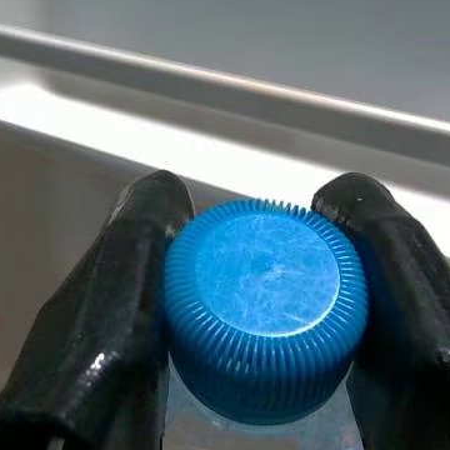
For the cap at (265, 304), is its width over 4.1cm? Return a boolean. false
Could you estimate how far the cap at (265, 304) is from the camera? about 6.7cm
